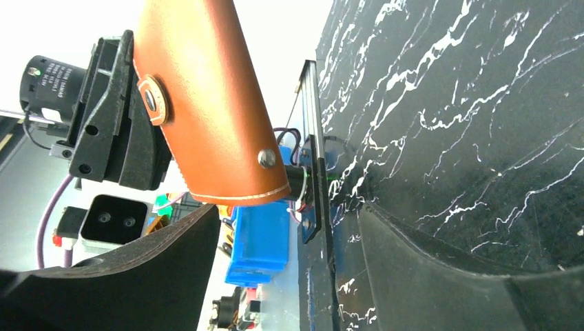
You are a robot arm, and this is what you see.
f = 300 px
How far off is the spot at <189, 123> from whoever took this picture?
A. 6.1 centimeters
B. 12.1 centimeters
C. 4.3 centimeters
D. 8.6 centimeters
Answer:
B
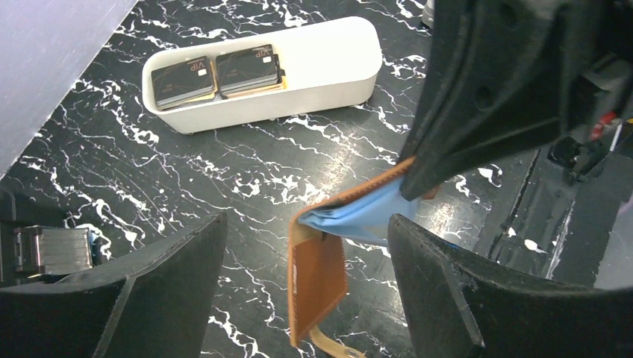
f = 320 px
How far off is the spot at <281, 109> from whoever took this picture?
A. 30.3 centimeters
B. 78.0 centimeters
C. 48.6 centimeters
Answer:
C
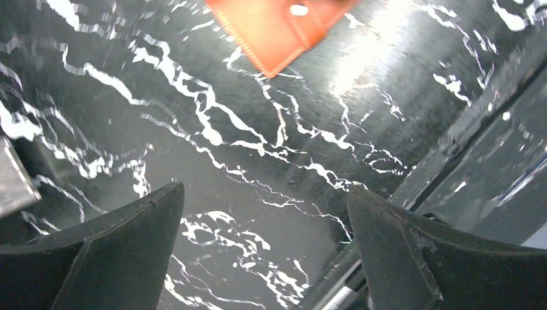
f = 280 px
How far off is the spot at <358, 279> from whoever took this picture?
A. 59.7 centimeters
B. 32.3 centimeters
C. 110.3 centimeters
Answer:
B
